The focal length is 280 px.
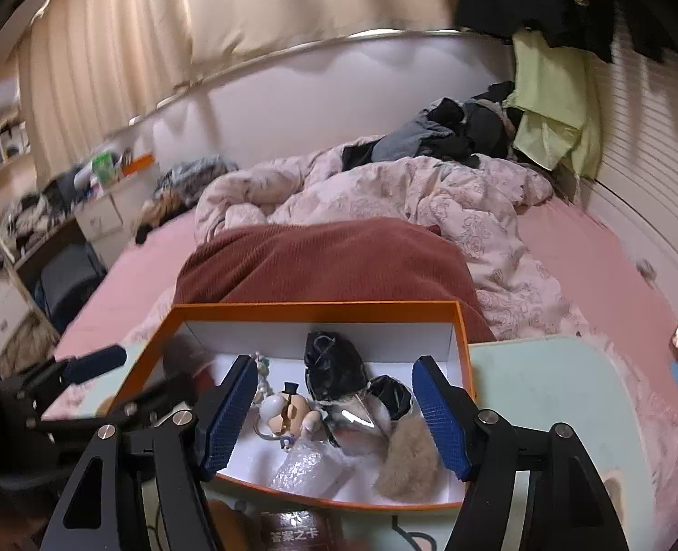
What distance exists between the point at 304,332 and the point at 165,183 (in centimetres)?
135.9

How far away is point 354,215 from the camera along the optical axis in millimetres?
487

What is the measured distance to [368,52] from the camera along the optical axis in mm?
888

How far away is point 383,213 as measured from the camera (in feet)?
1.610

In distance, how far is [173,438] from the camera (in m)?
0.058

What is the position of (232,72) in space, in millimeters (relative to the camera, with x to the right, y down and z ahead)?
(-465, -918, 957)

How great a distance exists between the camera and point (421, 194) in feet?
1.540

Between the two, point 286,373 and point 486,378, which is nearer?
point 486,378

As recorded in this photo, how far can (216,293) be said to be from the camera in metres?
0.280

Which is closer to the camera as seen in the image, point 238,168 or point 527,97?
point 527,97

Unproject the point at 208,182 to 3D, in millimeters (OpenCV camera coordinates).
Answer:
(-601, -440, 1166)

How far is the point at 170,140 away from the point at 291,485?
5.097ft

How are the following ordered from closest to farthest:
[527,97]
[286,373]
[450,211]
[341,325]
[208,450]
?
[208,450] < [341,325] < [286,373] < [450,211] < [527,97]

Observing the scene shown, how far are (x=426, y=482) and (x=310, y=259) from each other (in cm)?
21.8

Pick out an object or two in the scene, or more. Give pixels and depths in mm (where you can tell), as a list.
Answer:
- card box (303, 548)
- counter (555, 394): 154 mm

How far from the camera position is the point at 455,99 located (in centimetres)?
94.9

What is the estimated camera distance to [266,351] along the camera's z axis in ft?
0.758

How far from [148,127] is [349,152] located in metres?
1.140
